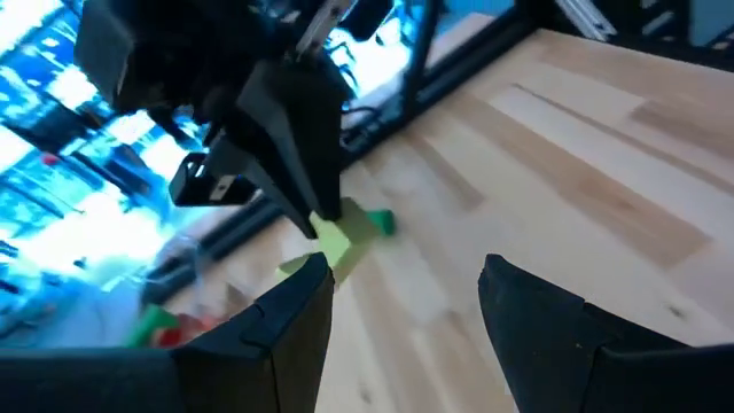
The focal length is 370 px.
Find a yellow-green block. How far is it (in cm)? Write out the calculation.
Position in the image: (348, 234)
Edges: (321, 251), (374, 225)
Size in pixels = sqrt((374 - 321)**2 + (251 - 225)**2) = 59 px
Physical size ~ 3.1 cm
Distance from the camera = focal length * physical size / size in pixels = 370 * 3.1 / 59 = 19.4 cm
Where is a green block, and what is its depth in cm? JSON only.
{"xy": [156, 319], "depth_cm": 39.6}
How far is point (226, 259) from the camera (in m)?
0.575
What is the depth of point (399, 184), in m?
0.470
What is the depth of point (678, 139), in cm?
30.9
